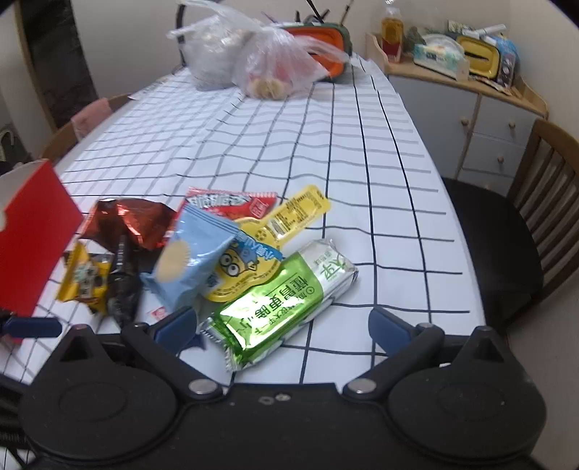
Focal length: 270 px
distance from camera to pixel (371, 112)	16.5 inches.
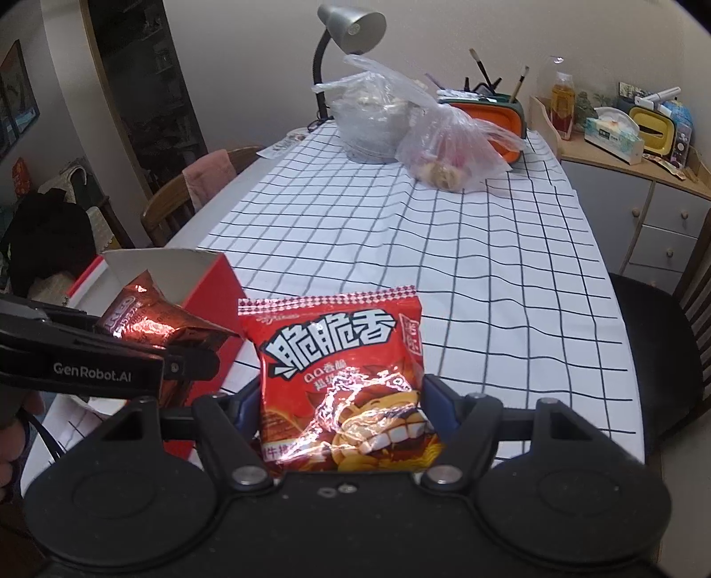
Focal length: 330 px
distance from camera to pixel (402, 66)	32.5 inches.
